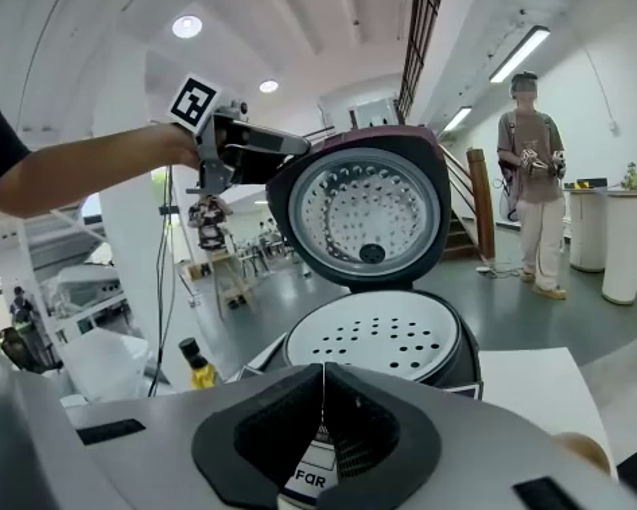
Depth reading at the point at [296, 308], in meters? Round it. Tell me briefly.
I'd estimate 2.2 meters.

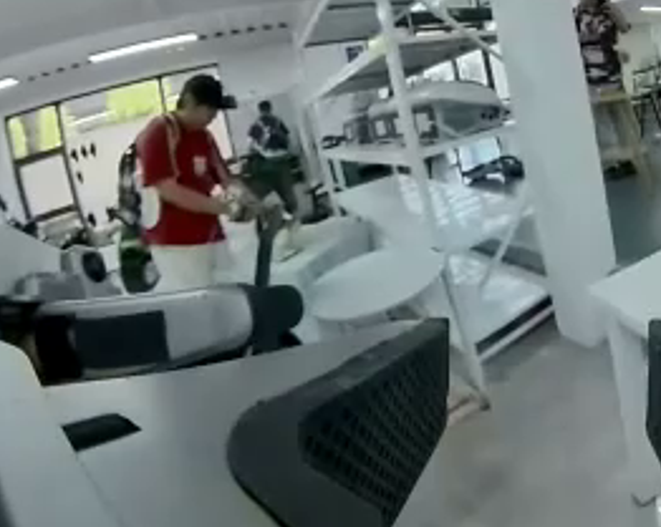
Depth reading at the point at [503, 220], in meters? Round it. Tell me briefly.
I'd estimate 1.5 meters.

